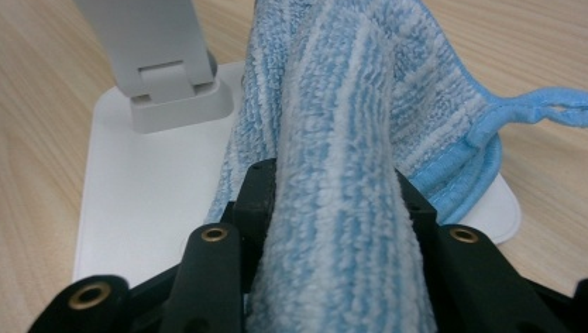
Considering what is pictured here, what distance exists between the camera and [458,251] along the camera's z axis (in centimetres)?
6.6

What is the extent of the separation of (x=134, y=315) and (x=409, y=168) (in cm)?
9.8

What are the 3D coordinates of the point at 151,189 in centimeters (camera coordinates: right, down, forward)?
(-6.7, 1.1, 14.5)

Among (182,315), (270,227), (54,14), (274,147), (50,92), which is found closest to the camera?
(182,315)

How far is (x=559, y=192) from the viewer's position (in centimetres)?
13.6

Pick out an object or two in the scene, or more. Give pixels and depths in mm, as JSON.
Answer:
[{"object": "blue cloth", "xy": [347, 116], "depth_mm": 79}]

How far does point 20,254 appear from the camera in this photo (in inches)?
5.10

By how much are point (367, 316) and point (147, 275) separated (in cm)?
9.9

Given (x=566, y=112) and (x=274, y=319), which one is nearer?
(x=274, y=319)

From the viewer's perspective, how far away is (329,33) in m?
0.094

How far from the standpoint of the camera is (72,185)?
14.8cm

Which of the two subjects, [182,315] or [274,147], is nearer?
[182,315]

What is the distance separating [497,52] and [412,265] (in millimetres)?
188

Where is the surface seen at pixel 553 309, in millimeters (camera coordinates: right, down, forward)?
(54, 30, 63)

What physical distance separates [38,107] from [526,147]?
267mm

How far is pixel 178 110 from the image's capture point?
0.158 metres

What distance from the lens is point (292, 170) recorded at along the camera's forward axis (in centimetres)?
7.4

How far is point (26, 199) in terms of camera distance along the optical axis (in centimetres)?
14.4
